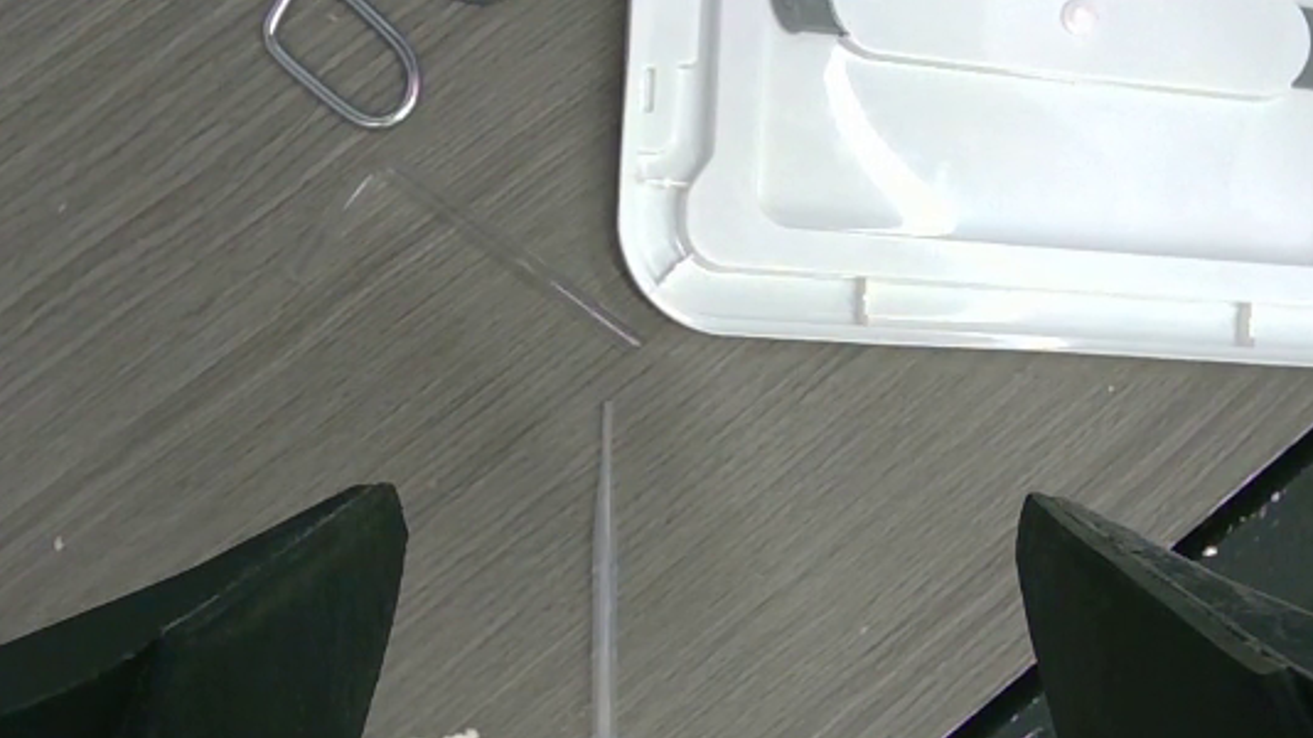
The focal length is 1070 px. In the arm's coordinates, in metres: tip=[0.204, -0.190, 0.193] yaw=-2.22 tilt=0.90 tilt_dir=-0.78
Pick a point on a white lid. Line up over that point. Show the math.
White lid: at (1026, 168)
Going straight down, the gripper lands at: (610, 446)
Gap right in the picture ≈ 0.133 m
Gap up in the picture ≈ 0.090 m
Picture right, in the arm's axes = (cos(yaw), sin(yaw)) = (cos(-2.22), sin(-2.22)) = (-0.605, -0.797)
Picture up, in the arm's axes = (-sin(yaw), cos(yaw)) = (0.797, -0.605)
Move = gap right × picture right + gap up × picture up = 0.133 × (-0.605, -0.797) + 0.090 × (0.797, -0.605) = (-0.009, -0.160) m
New position = tip + move = (0.204, -0.190) + (-0.009, -0.160) = (0.195, -0.350) m
Length of the move = √((-0.009)² + (-0.160)²) = 0.160 m
Lined up already (within 0.02 m)? 0.160 ≥ 0.02, so no
